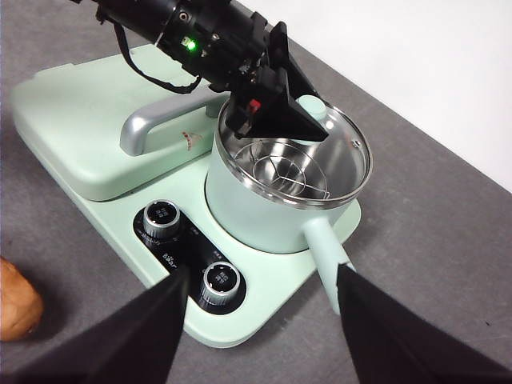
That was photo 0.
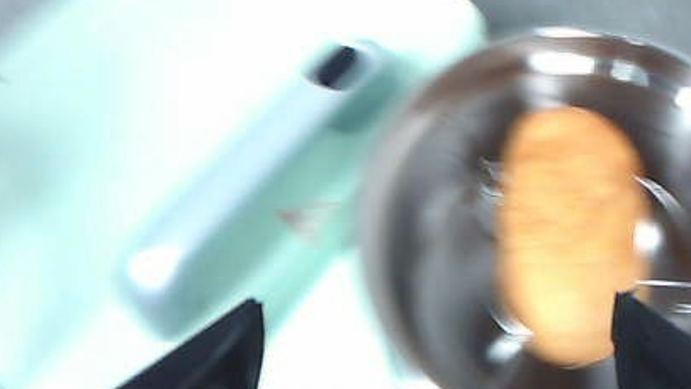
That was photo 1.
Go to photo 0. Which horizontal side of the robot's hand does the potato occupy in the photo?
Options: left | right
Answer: left
